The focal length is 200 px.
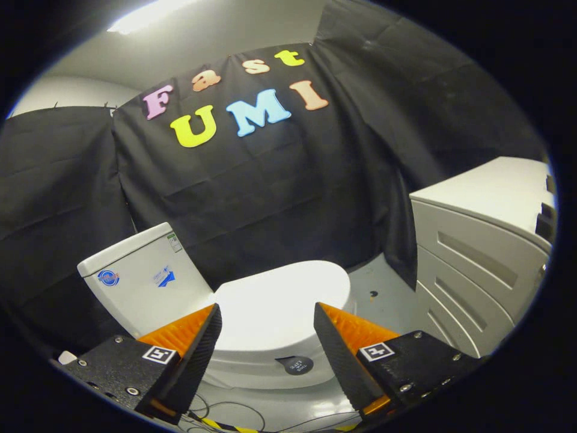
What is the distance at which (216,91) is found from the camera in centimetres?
104.5

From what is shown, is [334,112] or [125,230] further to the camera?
[334,112]

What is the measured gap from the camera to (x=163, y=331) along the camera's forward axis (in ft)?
0.272

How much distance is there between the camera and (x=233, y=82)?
3.390ft

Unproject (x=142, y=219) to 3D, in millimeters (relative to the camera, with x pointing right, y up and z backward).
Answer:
(-845, -12, -923)

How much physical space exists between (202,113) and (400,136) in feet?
3.885

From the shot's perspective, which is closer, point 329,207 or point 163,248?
point 163,248

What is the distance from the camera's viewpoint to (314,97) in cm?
100.7

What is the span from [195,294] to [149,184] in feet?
2.924

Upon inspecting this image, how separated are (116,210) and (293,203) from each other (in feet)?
3.423

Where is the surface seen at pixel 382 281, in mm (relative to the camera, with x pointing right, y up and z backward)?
(488, -368, -875)

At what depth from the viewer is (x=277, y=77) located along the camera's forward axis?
3.293 feet

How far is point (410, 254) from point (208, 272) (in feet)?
3.893

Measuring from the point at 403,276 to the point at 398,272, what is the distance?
4.3 cm

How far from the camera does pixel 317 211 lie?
1085 mm

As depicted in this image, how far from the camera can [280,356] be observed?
0.735 feet

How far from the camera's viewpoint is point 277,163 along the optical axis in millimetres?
1050

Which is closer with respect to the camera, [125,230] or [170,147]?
[125,230]

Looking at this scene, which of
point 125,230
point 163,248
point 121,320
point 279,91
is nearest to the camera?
point 121,320

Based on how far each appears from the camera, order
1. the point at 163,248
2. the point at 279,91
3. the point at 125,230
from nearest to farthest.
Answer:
the point at 163,248, the point at 125,230, the point at 279,91

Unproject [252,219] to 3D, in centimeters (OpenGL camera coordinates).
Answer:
(-19.5, -2.0, -106.5)

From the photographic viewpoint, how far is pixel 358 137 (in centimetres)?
101.2

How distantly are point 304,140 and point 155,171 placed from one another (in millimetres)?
927
